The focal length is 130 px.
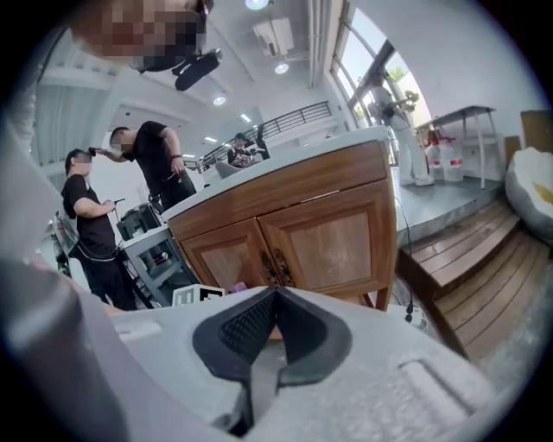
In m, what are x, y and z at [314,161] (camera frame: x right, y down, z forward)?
(0.067, -0.108, 0.220)

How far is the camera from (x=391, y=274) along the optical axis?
0.835 ft

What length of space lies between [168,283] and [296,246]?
1788mm

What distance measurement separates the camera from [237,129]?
540.2 cm

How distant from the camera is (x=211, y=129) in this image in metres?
5.014

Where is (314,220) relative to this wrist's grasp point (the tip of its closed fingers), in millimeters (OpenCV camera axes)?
(79, -55, 148)

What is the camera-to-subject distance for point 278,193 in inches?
9.85

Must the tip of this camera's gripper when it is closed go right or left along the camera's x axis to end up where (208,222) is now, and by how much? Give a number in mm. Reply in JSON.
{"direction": "left", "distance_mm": 163}

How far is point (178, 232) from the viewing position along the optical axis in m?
0.329

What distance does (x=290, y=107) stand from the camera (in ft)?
15.846

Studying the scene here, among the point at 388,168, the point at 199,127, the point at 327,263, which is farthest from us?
the point at 199,127

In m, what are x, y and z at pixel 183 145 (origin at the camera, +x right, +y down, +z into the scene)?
(-4.512, -3.635, 4.922)

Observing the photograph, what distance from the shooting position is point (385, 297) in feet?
0.947

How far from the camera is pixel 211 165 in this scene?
19.799 ft

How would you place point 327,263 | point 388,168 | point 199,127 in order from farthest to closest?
point 199,127
point 327,263
point 388,168

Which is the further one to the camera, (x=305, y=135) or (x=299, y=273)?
(x=305, y=135)

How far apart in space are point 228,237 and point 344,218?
261mm

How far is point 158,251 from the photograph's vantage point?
1.689 meters

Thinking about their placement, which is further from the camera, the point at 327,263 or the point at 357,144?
the point at 327,263

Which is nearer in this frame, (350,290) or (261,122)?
(350,290)

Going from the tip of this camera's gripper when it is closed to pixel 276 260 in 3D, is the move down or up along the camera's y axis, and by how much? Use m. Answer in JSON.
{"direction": "down", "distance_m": 0.036}

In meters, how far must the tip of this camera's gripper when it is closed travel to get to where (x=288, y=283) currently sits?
0.228

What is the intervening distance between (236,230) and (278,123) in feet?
21.916

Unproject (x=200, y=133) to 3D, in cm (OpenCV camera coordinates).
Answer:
(-364.0, -416.1, 495.0)

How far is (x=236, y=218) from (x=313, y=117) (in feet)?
22.284

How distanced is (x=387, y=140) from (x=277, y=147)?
6339mm

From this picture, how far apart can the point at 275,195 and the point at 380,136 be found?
0.234 meters
